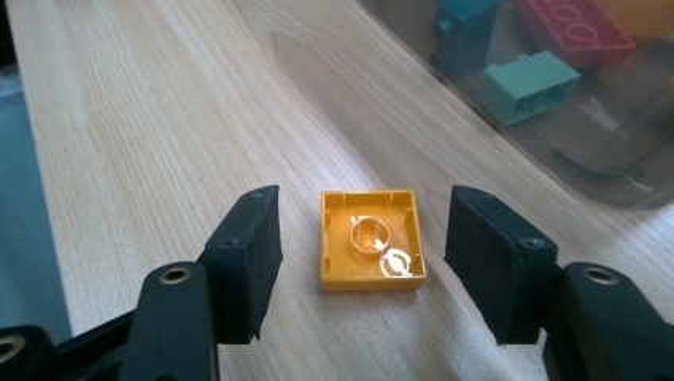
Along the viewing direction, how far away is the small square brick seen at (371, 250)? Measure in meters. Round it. 0.11
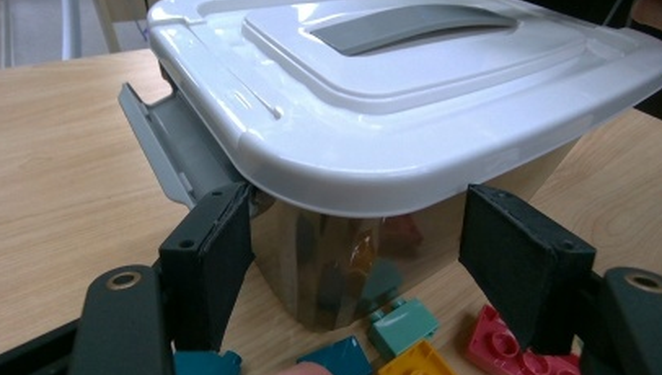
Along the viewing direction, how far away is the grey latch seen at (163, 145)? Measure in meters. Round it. 0.13
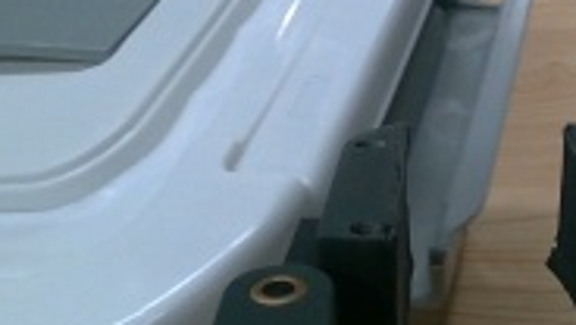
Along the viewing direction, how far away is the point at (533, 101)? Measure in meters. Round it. 0.28
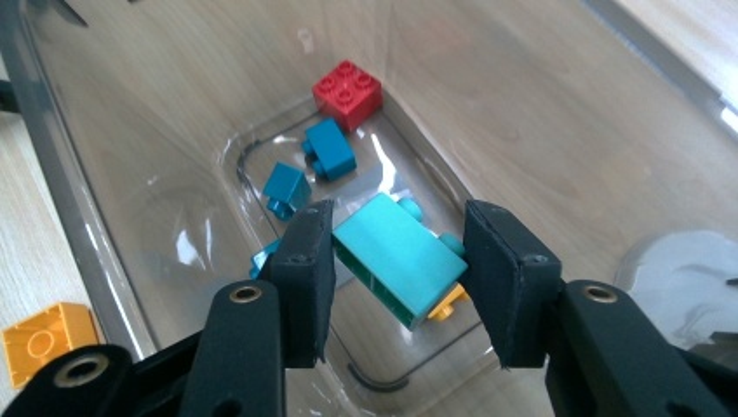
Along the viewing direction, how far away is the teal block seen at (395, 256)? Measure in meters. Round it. 0.09
